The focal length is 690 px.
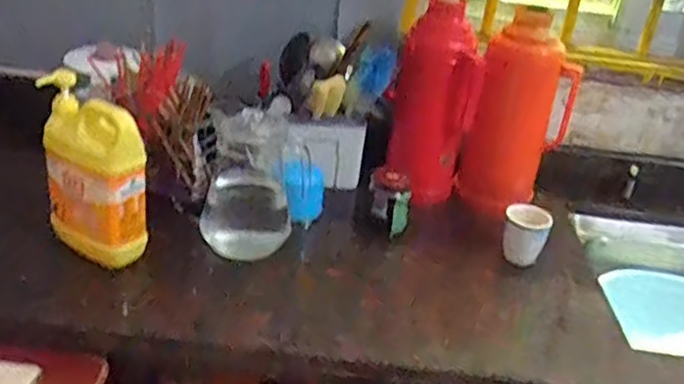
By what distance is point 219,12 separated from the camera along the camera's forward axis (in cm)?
118.1

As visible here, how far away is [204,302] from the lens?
0.986 meters

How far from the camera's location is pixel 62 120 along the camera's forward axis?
35.15 inches

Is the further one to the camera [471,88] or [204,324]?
[471,88]

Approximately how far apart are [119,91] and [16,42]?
17.31 inches

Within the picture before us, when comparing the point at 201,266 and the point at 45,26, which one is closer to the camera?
the point at 201,266

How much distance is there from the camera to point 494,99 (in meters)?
1.184

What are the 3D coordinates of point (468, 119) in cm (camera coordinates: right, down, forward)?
(21.4, -12.3, 117.3)

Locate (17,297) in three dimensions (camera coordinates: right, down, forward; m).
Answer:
(-0.412, 0.133, 0.880)

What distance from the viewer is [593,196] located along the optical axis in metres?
1.348

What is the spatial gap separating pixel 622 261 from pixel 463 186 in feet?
1.146

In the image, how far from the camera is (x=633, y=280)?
130.8 centimetres

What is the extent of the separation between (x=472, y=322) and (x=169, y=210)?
0.474 m

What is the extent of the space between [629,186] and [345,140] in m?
0.585

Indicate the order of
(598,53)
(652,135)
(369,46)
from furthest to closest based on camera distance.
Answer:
(652,135) > (598,53) > (369,46)

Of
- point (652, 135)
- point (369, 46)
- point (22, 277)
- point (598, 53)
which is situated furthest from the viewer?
point (652, 135)

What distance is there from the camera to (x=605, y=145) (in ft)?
4.772

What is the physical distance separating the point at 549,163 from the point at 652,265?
11.26 inches

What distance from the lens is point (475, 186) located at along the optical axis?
1232 mm

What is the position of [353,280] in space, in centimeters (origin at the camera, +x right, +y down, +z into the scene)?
(1.6, 12.2, 95.8)

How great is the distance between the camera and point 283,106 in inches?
44.65

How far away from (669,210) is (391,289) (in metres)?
0.721

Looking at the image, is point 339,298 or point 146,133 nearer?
point 339,298
